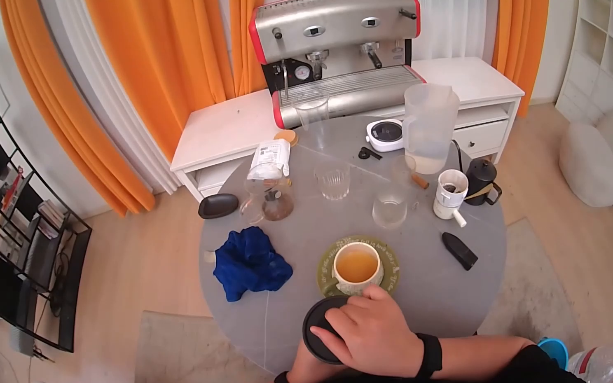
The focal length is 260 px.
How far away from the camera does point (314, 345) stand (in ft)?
0.90

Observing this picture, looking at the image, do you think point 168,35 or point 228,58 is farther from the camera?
point 228,58

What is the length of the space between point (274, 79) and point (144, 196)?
1.32 meters

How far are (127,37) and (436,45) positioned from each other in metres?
1.62

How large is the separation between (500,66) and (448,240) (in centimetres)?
138.0

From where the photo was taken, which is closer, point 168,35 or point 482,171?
point 482,171

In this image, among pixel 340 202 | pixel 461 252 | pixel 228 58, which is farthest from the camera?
pixel 228 58

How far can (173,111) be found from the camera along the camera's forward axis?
1.12 meters

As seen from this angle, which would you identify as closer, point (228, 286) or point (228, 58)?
point (228, 286)

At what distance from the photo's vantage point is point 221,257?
1.656 feet

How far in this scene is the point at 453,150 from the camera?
624mm

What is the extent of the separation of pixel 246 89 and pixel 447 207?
3.772 feet

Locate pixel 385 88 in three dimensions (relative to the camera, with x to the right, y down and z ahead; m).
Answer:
(0.301, -0.392, 0.883)

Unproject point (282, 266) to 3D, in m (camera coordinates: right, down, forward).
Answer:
(-0.053, 0.162, 0.535)

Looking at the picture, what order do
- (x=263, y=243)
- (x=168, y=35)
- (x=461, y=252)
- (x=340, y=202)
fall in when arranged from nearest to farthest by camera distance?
1. (x=461, y=252)
2. (x=263, y=243)
3. (x=340, y=202)
4. (x=168, y=35)

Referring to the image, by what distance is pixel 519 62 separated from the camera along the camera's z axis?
102.6 centimetres

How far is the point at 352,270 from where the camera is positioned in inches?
18.32

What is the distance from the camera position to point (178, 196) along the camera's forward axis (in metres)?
1.70

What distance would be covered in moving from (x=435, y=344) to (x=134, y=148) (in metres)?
1.68

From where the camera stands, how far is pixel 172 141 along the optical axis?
4.071 feet

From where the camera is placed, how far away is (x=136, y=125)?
45.77 inches

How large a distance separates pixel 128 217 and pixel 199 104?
3.470ft

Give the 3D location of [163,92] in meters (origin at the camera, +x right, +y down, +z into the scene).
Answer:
(-0.696, -0.472, 1.027)
